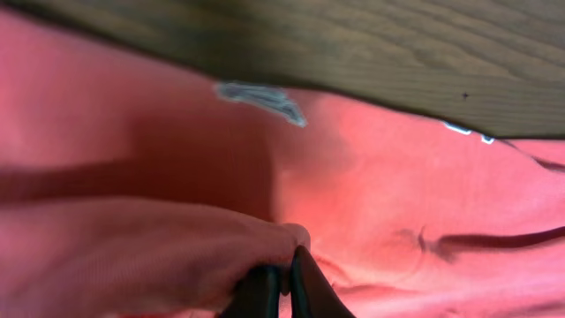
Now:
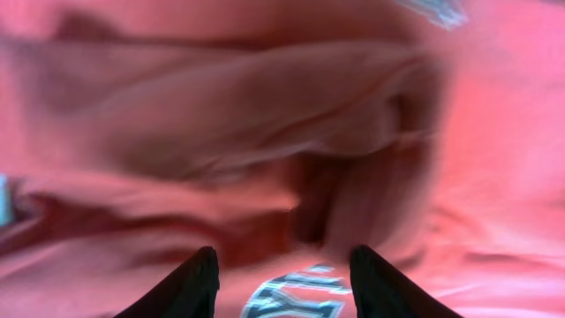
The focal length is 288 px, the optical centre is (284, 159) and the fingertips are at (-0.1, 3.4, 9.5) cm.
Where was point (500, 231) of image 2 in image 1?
[353, 269]
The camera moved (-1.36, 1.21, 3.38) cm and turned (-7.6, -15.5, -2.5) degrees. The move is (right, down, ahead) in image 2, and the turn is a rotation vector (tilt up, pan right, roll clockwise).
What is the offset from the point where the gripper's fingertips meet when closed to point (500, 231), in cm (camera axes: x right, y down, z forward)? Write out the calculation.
Same point in image 1: (353, 269)
Lens distortion: small
With the camera's turn undone = (353, 269) rotated by (7.6, 15.5, 2.5) degrees = (434, 241)
Shift in x = 434 - 500 = -66 px
Pixels from centre = 434 - 284 = 150 px
Depth = (focal length × move right - pixels from centre × move ahead) / shift = (288 × (-1.36) - 150 × 3.38) / (-66) = (-391.68 - 507) / (-66) = -898.68 / (-66) = 13.6 cm
Right of the camera = (x - centre x) × depth / focal length = (500 - 284) × 13.6 / 288 = 10.2 cm
Down from the camera = (y - centre y) × depth / focal length = (231 - 159) × 13.6 / 288 = 3.4 cm
From the fingertips = (right, down, depth) - fingertips = (10.2, 3.4, 13.6) - (-0.1, 3.4, 9.5) = (10.3, 0.0, 4.1) cm
Between the fingers? no
